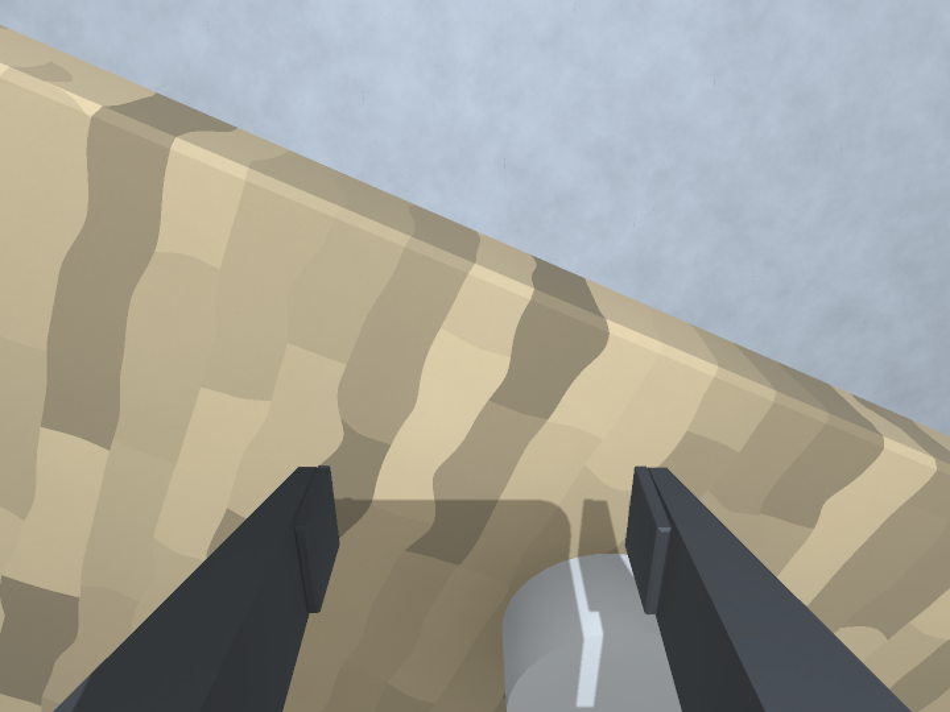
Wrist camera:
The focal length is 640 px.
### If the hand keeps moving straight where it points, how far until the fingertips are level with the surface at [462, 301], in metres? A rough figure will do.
0.04 m

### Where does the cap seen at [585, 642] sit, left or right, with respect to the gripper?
right

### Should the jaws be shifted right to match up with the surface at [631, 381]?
yes

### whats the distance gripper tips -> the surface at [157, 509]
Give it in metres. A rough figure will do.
0.09 m

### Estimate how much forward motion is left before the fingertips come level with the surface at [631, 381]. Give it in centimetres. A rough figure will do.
4 cm

